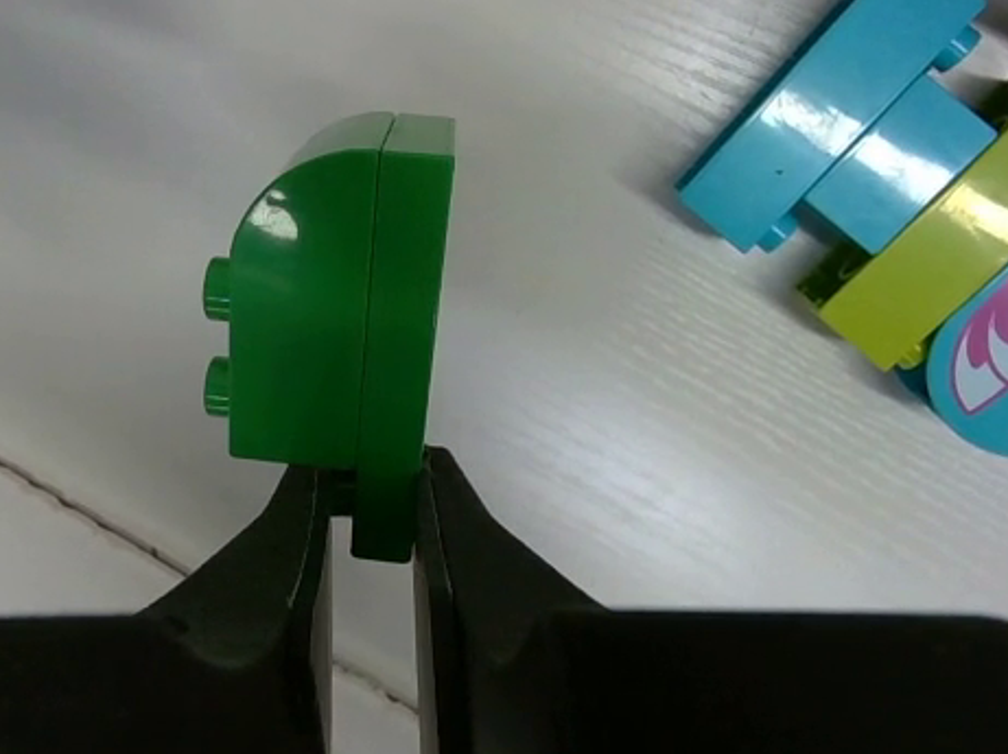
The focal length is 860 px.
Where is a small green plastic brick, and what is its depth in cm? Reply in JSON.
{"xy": [324, 289], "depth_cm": 11.5}
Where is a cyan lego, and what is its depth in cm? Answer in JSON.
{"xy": [904, 27], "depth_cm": 16.4}
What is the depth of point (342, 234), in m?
0.112
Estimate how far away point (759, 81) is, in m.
0.201
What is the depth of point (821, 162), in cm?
17.3
